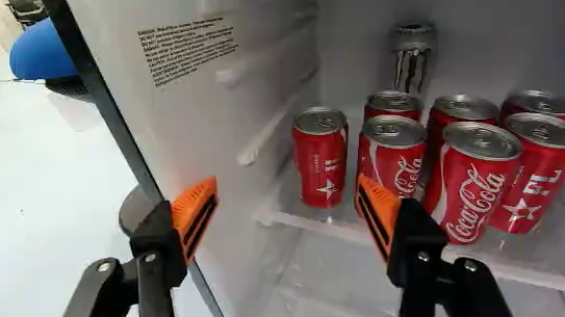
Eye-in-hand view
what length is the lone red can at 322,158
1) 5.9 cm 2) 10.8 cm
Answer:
2
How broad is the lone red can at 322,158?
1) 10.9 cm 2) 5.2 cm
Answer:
2
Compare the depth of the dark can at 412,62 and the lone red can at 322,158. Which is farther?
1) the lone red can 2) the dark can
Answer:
2
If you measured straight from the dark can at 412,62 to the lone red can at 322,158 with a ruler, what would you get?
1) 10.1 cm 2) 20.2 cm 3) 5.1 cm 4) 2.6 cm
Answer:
2
